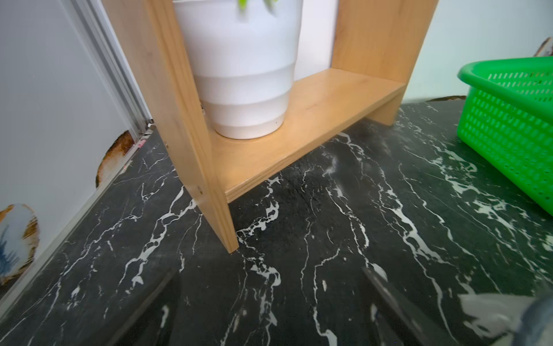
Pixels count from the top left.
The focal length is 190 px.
How far am I from the wooden stand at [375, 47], measured at the fingertips? A rough figure will do. Write numbers in words.
=> fifteen inches
